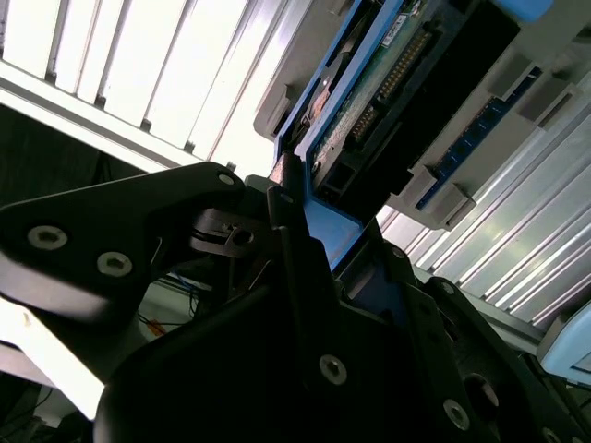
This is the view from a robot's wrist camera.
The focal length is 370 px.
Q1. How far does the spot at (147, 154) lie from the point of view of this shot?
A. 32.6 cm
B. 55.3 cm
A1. A

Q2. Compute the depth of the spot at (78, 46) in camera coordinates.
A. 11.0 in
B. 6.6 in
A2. A

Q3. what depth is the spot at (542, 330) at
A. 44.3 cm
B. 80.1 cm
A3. A

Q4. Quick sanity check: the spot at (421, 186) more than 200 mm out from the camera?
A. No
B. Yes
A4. B

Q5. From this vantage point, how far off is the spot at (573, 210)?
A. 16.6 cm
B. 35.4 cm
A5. B

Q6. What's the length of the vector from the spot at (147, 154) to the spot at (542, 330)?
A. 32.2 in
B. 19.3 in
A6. B

